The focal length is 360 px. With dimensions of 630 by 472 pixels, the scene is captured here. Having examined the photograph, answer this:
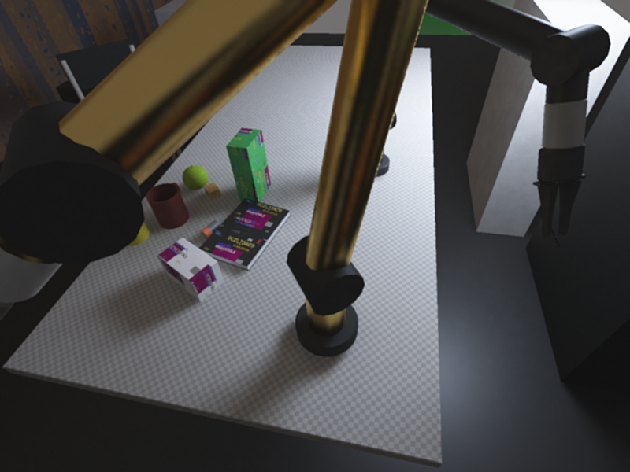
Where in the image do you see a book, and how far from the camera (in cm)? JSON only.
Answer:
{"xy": [245, 234], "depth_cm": 93.8}

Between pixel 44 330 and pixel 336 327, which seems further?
pixel 44 330

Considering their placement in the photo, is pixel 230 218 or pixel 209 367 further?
pixel 230 218

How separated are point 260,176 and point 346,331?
52.6 centimetres

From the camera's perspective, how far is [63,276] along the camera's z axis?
1.98 m

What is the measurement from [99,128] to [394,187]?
896mm

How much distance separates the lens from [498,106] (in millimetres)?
1901

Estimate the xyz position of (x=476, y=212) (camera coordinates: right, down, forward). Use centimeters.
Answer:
(94.7, -13.6, 209.6)

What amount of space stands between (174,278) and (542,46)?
847 mm

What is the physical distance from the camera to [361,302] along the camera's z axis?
0.79 metres

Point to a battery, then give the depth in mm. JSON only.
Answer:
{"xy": [209, 229], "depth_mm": 950}

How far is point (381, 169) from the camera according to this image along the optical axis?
1091 millimetres

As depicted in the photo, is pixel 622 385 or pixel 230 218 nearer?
pixel 230 218

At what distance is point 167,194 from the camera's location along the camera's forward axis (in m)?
1.01

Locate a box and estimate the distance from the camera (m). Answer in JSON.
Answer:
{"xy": [191, 268], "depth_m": 0.789}

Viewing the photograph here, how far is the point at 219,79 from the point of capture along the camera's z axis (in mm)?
287

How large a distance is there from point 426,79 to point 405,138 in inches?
20.56

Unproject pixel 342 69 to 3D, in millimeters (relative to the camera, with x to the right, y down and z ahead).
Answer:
(30, -184, 395)

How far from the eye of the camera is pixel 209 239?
0.93 meters

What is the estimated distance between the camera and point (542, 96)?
1.48 meters
